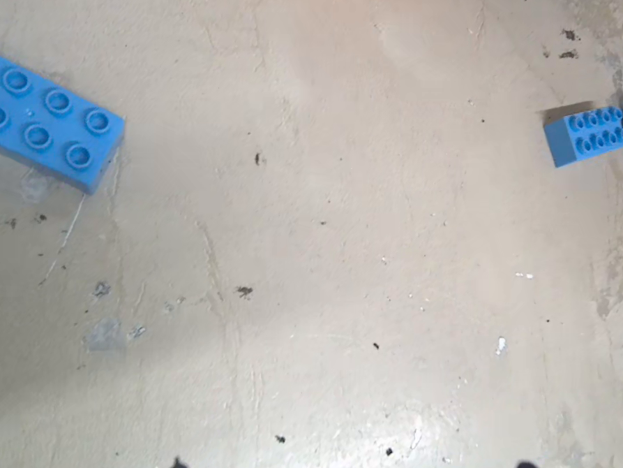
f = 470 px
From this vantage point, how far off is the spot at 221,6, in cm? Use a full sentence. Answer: In this image, the depth of the spot at 221,6 is roughly 25.8cm.
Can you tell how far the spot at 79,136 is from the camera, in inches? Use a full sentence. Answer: From where the picture was taken, the spot at 79,136 is about 8.1in away.
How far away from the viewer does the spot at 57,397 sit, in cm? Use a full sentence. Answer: The spot at 57,397 sits 20.6cm from the camera.
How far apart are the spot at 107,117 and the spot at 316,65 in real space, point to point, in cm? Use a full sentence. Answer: The spot at 316,65 lies at a distance from the spot at 107,117 of about 12.2cm.
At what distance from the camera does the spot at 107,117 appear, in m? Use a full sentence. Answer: The spot at 107,117 lies at roughly 0.206m from the camera.
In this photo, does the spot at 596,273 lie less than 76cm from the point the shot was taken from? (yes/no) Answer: yes
